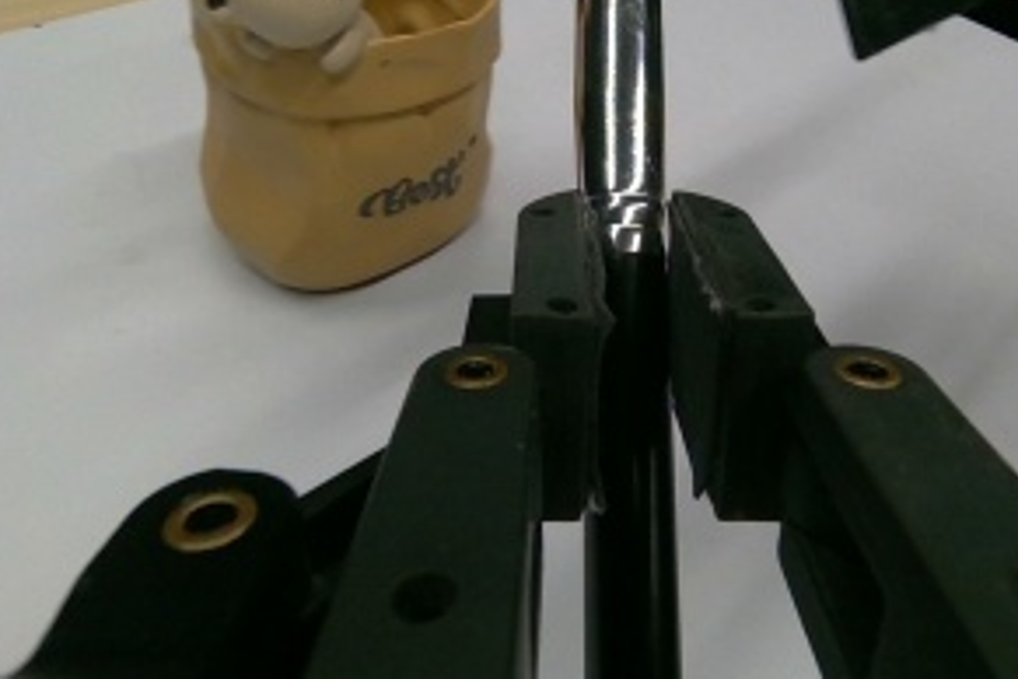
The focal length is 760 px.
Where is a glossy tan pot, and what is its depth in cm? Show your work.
Position in the image: (344, 117)
Endpoints: (208, 87), (491, 87)
Apparent size = 491 − 208 = 283 px
True size ≈ 7.0 cm
Depth = focal length × true size / apparent size = 760 × 7.0 / 283 = 18.8 cm
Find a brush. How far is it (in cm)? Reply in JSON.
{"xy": [617, 33], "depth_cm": 10.4}
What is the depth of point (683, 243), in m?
0.091
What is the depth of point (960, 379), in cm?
22.9
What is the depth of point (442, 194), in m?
0.211
